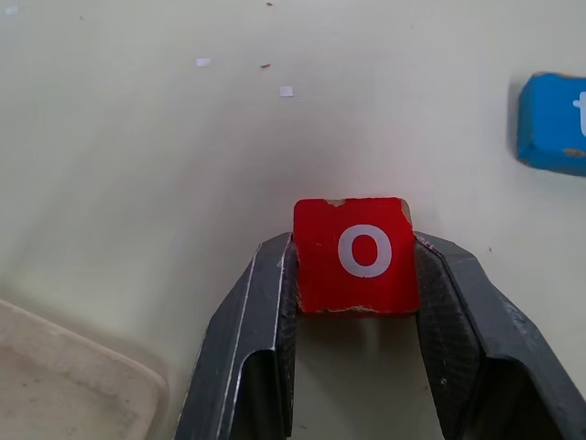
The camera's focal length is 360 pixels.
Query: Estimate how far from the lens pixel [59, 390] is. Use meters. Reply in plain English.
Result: Relative to the camera, pixel [59, 390] sits at a depth of 0.091 meters.
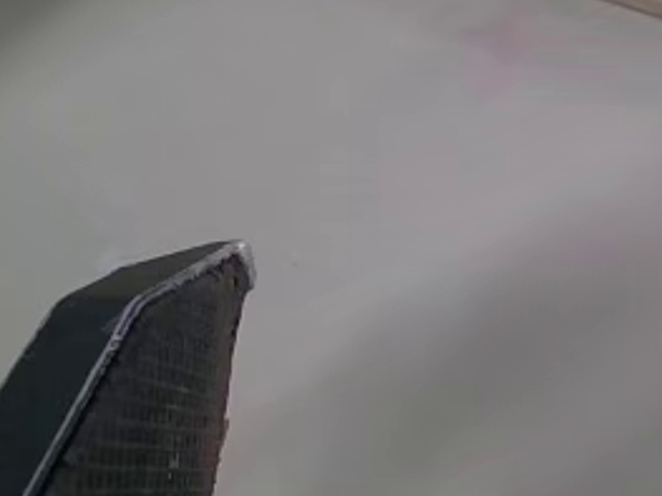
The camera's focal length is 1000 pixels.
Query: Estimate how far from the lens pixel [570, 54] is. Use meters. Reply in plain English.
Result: Relative to the camera, pixel [570, 54] sits at a depth of 0.197 meters.
